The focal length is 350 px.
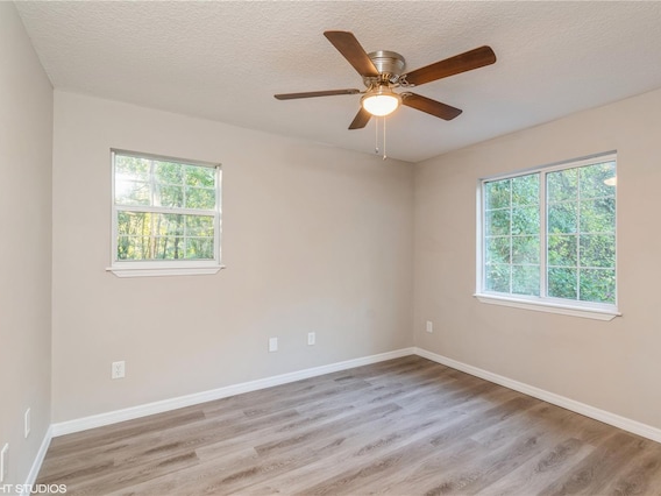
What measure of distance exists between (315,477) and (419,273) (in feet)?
9.13

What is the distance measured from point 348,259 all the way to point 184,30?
102 inches

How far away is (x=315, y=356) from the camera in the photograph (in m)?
3.66

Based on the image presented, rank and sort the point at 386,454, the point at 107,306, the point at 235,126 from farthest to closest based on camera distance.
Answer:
the point at 235,126 → the point at 107,306 → the point at 386,454

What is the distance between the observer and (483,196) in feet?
12.0

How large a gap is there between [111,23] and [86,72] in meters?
0.68

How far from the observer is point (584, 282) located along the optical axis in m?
2.83

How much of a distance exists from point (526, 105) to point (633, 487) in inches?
102

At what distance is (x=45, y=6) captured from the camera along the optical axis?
5.63 ft

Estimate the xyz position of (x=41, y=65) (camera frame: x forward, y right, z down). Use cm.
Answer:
(221, -177, -112)

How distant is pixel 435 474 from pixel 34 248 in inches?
106

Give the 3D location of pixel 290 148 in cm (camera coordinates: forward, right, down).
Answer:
(350, -40, -100)

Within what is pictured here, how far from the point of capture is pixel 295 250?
355 centimetres

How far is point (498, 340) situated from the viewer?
11.1 ft

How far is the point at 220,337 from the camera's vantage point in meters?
3.14

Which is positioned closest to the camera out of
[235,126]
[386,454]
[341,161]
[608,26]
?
[608,26]

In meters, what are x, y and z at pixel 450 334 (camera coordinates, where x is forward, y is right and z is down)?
(3.90, 1.38, 0.99)

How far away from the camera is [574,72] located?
84.3 inches

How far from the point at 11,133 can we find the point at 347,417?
270 cm

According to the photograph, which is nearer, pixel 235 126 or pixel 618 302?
pixel 618 302

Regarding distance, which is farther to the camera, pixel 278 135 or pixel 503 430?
pixel 278 135

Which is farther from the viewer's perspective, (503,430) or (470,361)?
(470,361)

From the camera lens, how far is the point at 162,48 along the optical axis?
2010 millimetres
